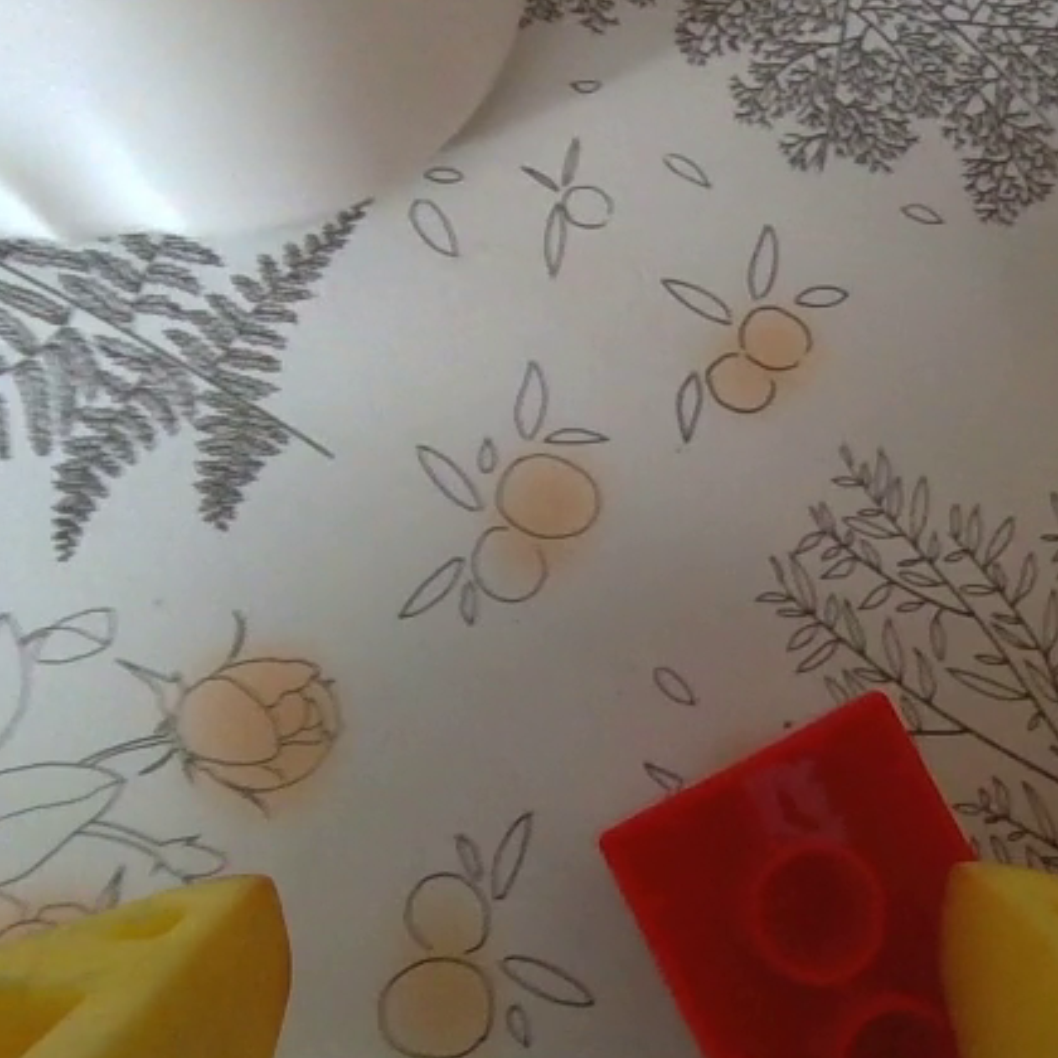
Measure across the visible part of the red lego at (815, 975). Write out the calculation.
Real size ≈ 2.6 cm
Opposite edges: (692, 1037), (940, 913)
Apparent size = √((940 − 692)² + (1037 − 913)²) = 277 px
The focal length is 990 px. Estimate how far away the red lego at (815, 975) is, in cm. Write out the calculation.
Depth = focal length × real size / apparent size = 990 × 2.6 / 277 = 9.3 cm
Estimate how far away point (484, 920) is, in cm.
11.3
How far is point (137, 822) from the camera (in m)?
0.114
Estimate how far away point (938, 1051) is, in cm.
9.1
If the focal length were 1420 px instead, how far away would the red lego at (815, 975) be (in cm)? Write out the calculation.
Depth = focal length × real size / apparent size = 1420 × 2.6 / 277 = 13.3 cm
